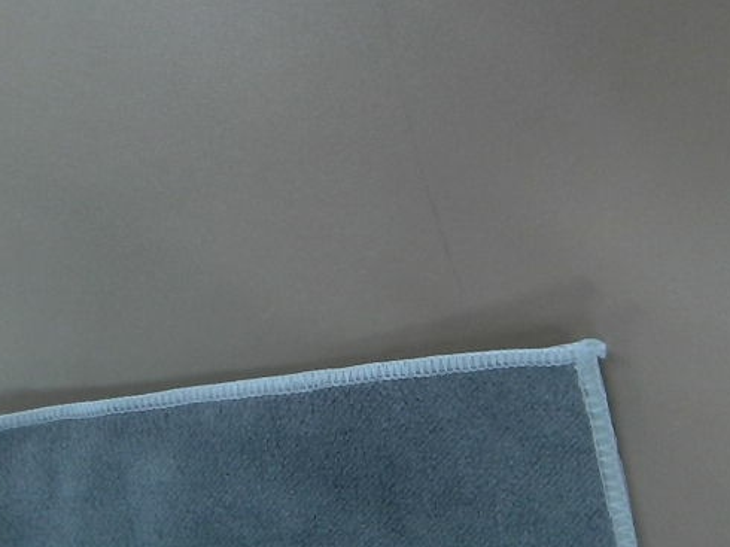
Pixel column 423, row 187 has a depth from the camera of 22.5 cm.
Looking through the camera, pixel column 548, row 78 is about 21.2 cm away.
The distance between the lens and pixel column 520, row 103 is 21.5 cm.
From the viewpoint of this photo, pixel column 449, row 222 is 22.6 cm away.
